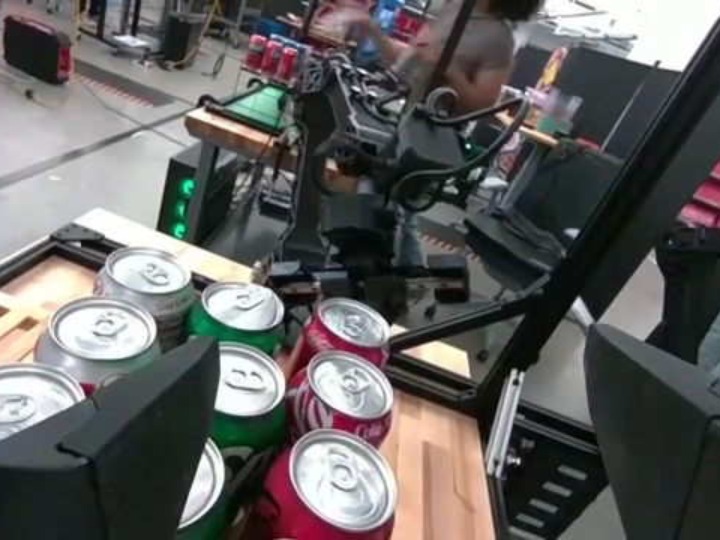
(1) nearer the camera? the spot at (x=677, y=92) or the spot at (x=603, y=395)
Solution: the spot at (x=603, y=395)
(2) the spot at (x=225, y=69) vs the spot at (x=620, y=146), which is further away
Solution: the spot at (x=225, y=69)
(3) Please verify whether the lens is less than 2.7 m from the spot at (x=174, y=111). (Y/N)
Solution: N
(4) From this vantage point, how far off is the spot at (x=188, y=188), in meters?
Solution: 2.2 m
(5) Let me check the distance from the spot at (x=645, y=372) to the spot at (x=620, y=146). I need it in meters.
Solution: 3.9 m
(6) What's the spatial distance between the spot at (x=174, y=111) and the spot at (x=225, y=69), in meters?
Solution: 1.8 m
